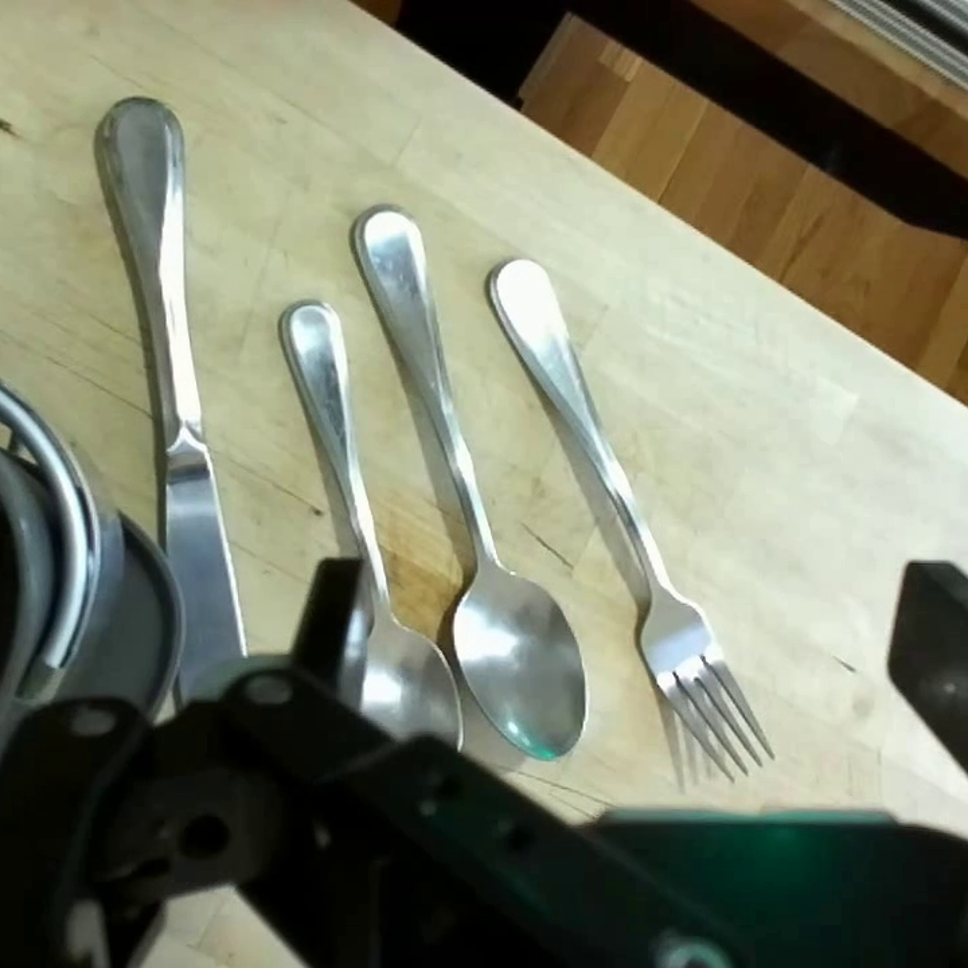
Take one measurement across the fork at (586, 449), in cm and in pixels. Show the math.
True span ≈ 19.9 cm
Edges: (500, 267), (738, 768)
Span in pixels = sqrt((738 - 500)^2 + (768 - 267)^2) = 555 px
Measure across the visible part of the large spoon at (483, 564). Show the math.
True span ≈ 19.0 cm
Edges: (353, 226), (557, 756)
Span in pixels = sqrt((557 - 353)^2 + (756 - 226)^2) = 568 px
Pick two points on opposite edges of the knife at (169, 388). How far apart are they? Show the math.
True span ≈ 18.8 cm
Edges: (133, 99), (205, 677)
Span in pixels = sqrt((205 - 133)^2 + (677 - 99)^2) = 582 px
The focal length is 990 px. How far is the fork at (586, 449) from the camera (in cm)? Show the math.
Distance = focal length * true span / span in pixels = 990 * 19.9 / 555 = 35.5 cm
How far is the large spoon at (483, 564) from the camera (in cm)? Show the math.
Distance = focal length * true span / span in pixels = 990 * 19.0 / 568 = 33.1 cm
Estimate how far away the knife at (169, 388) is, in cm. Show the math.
Distance = focal length * true span / span in pixels = 990 * 18.8 / 582 = 32.0 cm
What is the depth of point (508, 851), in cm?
8.2
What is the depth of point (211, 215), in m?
0.33
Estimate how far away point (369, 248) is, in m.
0.34
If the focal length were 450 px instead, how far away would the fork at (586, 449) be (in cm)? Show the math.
Distance = focal length * true span / span in pixels = 450 * 19.9 / 555 = 16.1 cm
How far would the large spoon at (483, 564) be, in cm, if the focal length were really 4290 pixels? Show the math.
Distance = focal length * true span / span in pixels = 4290 * 19.0 / 568 = 143.5 cm
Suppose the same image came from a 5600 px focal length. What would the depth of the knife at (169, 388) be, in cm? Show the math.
Distance = focal length * true span / span in pixels = 5600 * 18.8 / 582 = 180.9 cm
